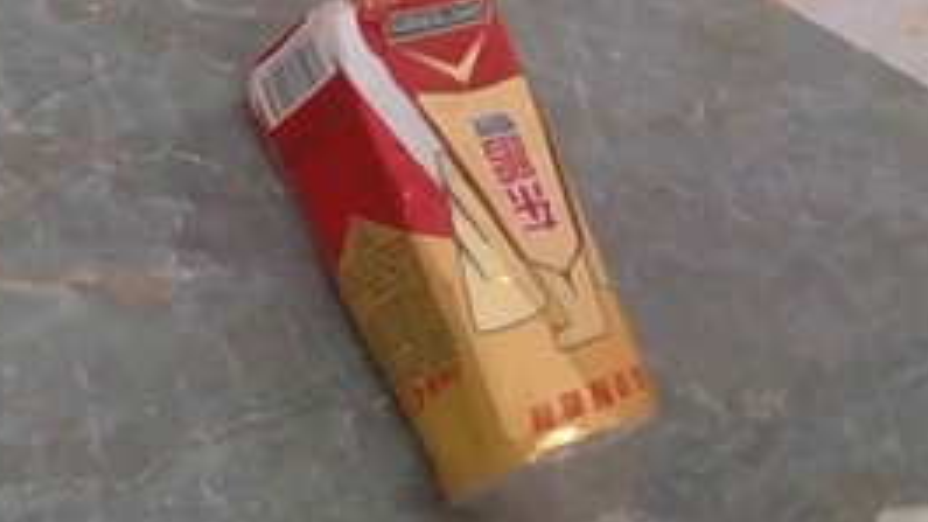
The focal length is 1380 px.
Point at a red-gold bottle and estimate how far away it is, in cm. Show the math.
Location: (453, 232)
Edge pixels: (374, 352), (596, 248)
Size in pixels = √((596 − 374)² + (352 − 248)²) = 245 px
Physical size ≈ 6.7 cm
Distance = focal length × physical size / size in pixels = 1380 × 6.7 / 245 = 37.7 cm
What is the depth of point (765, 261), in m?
0.536
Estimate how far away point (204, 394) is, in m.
0.368
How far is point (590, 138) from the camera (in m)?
0.506
